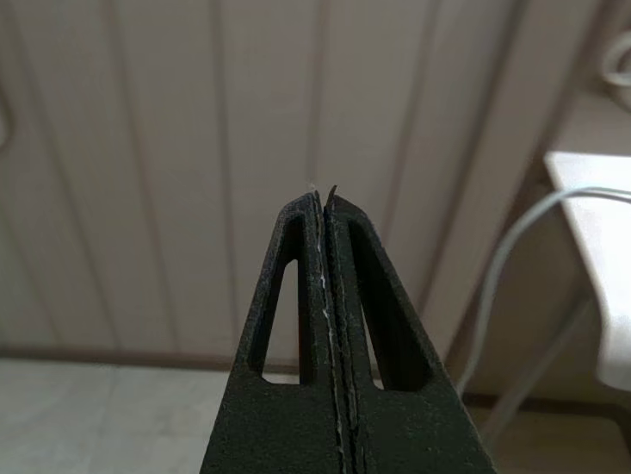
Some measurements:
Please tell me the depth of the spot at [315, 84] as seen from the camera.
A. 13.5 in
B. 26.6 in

B.

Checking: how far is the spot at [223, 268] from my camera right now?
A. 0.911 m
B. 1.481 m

A.

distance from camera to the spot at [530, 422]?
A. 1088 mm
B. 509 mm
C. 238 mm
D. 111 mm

A.

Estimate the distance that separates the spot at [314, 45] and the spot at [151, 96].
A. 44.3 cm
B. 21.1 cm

B.

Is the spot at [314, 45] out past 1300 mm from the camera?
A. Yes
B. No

B.

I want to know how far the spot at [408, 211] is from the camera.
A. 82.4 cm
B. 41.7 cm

A.

